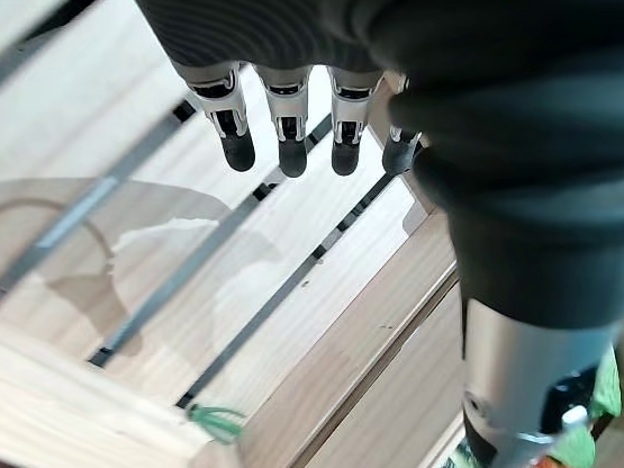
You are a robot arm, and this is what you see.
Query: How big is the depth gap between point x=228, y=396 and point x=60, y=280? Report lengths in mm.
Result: I'd say 70 mm.
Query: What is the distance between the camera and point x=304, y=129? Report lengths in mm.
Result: 162 mm.
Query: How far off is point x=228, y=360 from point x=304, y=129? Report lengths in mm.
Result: I'd say 187 mm.
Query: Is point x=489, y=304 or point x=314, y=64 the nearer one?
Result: Point x=489, y=304 is in front.
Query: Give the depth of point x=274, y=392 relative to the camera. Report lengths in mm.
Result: 289 mm from the camera.
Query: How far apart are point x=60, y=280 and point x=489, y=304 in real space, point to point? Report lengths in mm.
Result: approx 226 mm
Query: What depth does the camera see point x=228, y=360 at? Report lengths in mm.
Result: 266 mm, roughly.
